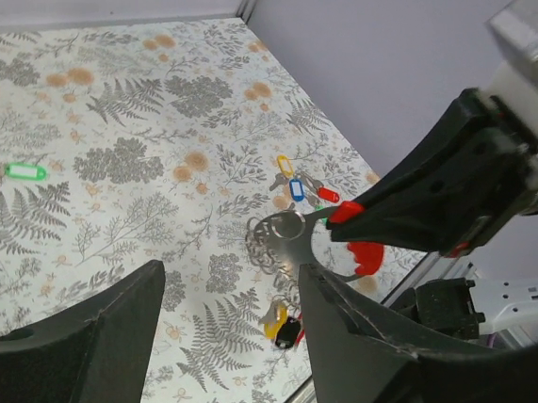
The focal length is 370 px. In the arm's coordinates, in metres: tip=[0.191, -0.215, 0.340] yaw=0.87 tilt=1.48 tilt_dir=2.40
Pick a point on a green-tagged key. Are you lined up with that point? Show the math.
Green-tagged key: pixel (25, 171)
Spot straight below the gripper: (116, 395)
Gap right in the picture ≈ -0.167 m
Gap up in the picture ≈ 0.260 m
Picture right, in the arm's axes = (cos(yaw), sin(yaw)) = (cos(0.87), sin(0.87)) = (0.645, 0.764)
Picture up, in the arm's axes = (-sin(yaw), cos(yaw)) = (-0.764, 0.645)
Move = gap right · picture right + gap up · picture up = -0.167 · (0.645, 0.764) + 0.260 · (-0.764, 0.645) = (-0.306, 0.040) m
New position = tip + move = (0.191, -0.215) + (-0.306, 0.040) = (-0.115, -0.175) m
Length of the move = √((-0.306)² + 0.040²) = 0.309 m
Lined up (within 0.02 m)? 0.309 ≥ 0.02, so no
